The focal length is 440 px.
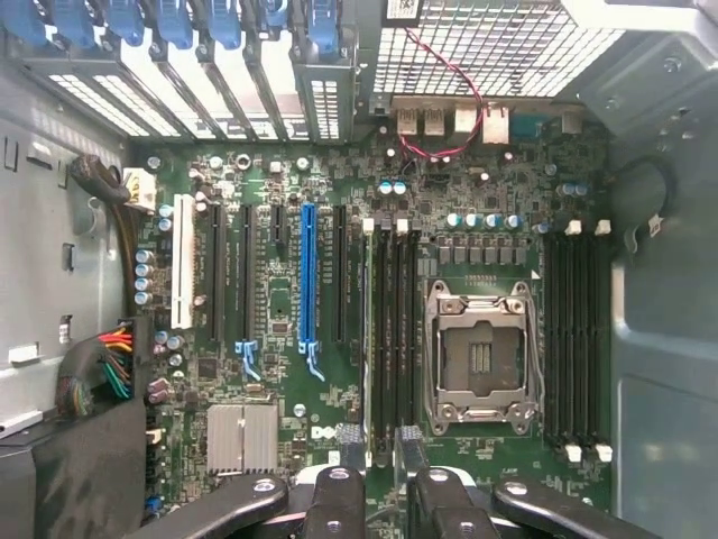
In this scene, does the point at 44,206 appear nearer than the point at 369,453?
Yes

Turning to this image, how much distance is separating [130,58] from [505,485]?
21.6 cm

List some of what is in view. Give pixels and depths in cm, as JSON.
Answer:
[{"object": "board", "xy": [449, 181], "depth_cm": 30.2}]

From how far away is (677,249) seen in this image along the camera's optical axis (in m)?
0.246

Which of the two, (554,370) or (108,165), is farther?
(554,370)

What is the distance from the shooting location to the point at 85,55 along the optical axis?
19.0 centimetres

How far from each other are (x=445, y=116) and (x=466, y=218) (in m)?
0.068

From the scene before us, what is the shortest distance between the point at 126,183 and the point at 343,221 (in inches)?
5.30

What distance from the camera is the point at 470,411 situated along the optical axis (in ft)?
0.960

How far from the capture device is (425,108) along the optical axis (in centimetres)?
28.4

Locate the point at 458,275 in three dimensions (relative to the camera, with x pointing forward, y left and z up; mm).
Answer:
(300, -68, -1)

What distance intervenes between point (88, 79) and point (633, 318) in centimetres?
34.0

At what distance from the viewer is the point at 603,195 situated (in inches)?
12.03

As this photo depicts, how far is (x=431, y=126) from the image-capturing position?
0.287m

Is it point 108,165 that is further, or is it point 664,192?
point 108,165

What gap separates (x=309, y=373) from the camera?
0.295 metres

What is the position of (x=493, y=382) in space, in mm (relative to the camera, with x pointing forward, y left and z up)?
(296, -91, -72)

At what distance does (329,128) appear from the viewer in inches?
10.68
